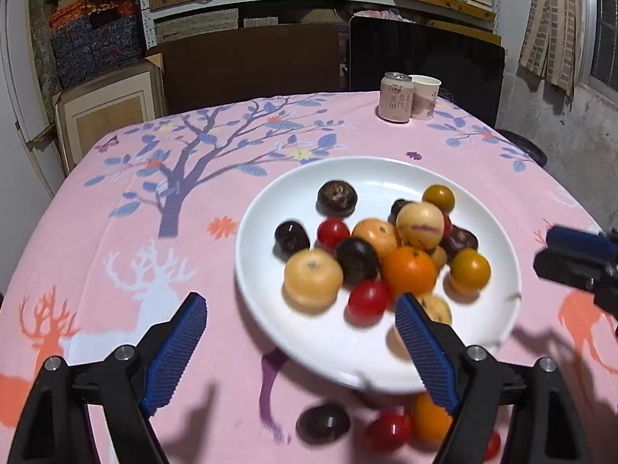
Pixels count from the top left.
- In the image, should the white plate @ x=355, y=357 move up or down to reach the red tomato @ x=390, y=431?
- Down.
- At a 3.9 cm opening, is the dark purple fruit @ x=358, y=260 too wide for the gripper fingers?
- No.
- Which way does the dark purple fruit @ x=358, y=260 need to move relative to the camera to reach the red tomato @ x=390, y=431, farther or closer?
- Closer.
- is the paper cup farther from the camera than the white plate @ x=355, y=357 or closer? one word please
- Farther.
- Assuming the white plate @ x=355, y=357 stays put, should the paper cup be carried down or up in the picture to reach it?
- Down.
